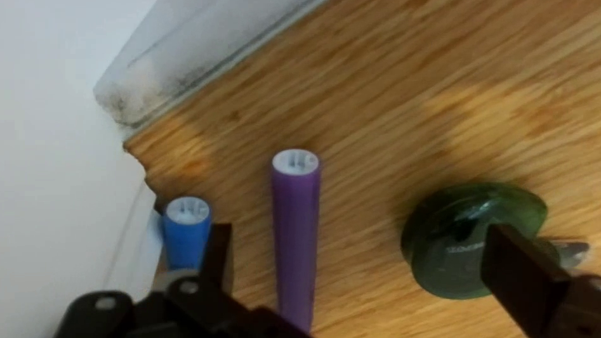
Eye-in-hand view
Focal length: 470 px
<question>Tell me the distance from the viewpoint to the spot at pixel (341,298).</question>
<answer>22.1 cm</answer>
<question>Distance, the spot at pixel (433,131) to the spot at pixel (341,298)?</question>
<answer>9.5 cm</answer>
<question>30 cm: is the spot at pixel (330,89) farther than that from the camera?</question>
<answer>no</answer>
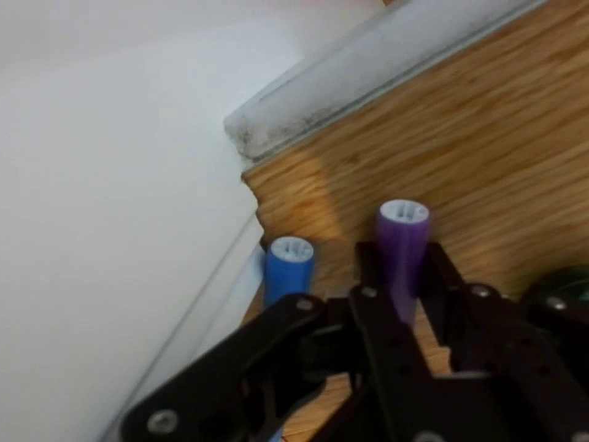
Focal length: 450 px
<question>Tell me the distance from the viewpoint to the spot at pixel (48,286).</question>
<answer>9.4 cm</answer>
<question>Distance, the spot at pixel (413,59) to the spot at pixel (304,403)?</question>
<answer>10.8 cm</answer>
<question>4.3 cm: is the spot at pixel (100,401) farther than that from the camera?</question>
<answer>yes</answer>
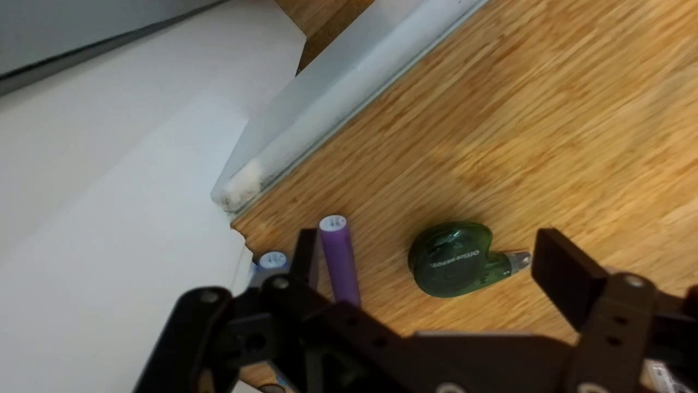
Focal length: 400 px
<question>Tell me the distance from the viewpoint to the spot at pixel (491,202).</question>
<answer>24.3 cm</answer>
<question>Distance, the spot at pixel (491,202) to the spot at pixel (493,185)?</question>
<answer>1.2 cm</answer>
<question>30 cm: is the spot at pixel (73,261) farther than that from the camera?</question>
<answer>no</answer>
